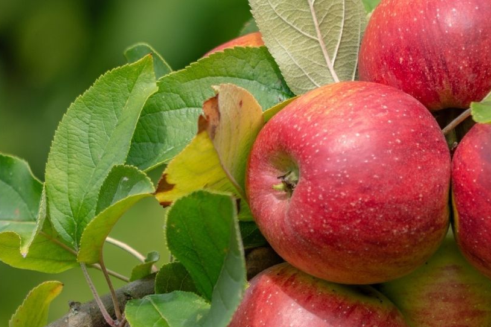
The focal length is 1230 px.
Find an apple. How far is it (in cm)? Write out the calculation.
Pixel: (351, 182)
Edges: (255, 140), (446, 224)
Size in pixels = √((446 − 255)² + (224 − 140)²) = 209 px
True size ≈ 7.4 cm
Distance from the camera = focal length × true size / size in pixels = 1230 × 7.4 / 209 = 43.6 cm
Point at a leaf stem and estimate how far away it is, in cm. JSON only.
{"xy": [112, 295], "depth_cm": 48.0}
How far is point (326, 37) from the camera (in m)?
0.508
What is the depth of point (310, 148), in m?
0.437
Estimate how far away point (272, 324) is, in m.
0.446
